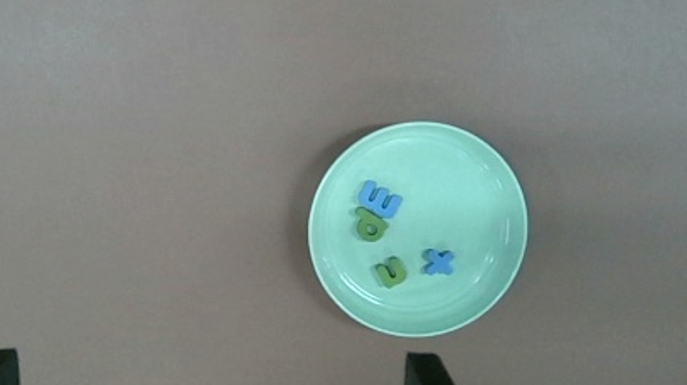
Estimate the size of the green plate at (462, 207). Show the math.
True size ≈ 19.8 cm
Edge pixels: (308, 229), (526, 229)
Apparent size = 526 - 308 = 218 px
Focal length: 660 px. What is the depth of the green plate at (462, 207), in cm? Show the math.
Distance = focal length · true size / apparent size = 660 · 19.8 / 218 = 59.9 cm
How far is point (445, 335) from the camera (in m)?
0.630
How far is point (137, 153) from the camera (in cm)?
61.1
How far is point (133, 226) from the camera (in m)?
0.618
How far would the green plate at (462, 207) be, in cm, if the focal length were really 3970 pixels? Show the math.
Distance = focal length · true size / apparent size = 3970 · 19.8 / 218 = 360.6 cm
